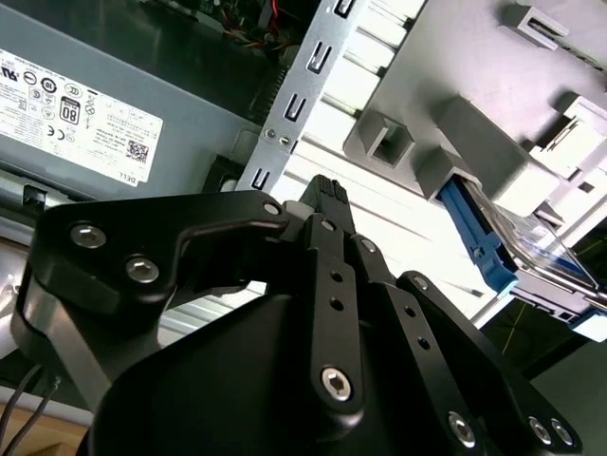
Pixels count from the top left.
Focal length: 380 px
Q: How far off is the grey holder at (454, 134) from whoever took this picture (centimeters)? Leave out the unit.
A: 30
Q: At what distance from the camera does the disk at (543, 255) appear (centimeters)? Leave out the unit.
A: 26
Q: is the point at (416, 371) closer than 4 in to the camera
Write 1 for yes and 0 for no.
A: 1
